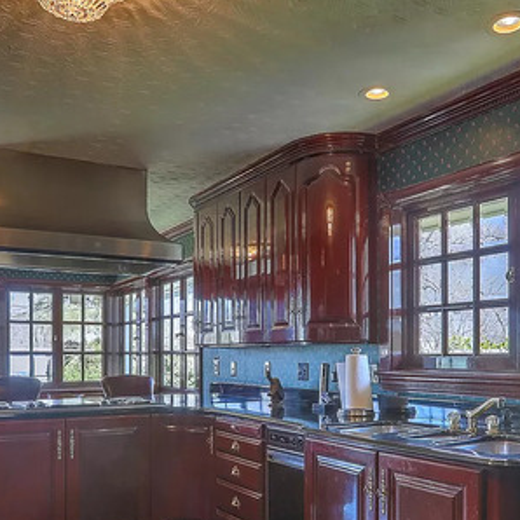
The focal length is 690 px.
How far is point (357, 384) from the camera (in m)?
3.299
